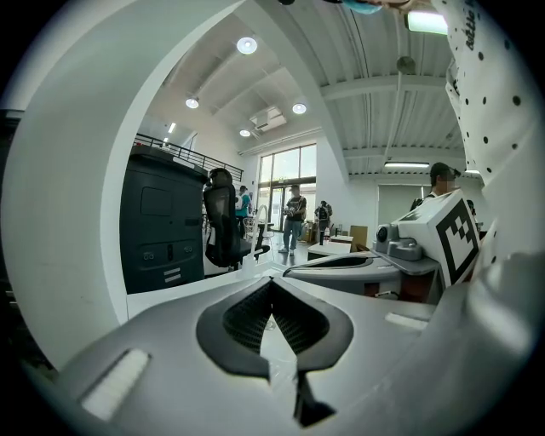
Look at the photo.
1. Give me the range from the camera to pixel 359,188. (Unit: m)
4.10m.
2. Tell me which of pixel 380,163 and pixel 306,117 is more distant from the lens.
Pixel 306,117.
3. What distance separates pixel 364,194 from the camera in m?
4.02m.
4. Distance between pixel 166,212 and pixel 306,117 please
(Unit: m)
6.21m.
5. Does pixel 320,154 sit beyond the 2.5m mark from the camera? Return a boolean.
True
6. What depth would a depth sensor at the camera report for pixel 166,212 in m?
0.52m.
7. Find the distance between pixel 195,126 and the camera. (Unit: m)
4.39m.
